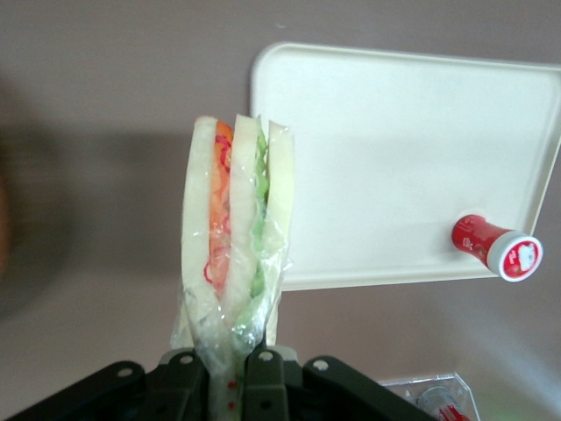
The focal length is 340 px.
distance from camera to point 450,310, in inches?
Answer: 19.2
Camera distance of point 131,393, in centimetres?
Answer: 10.2
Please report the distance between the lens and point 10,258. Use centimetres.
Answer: 34.7
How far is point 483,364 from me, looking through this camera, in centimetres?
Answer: 53.7
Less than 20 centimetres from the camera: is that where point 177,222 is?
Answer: no
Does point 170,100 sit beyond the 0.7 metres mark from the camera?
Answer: no
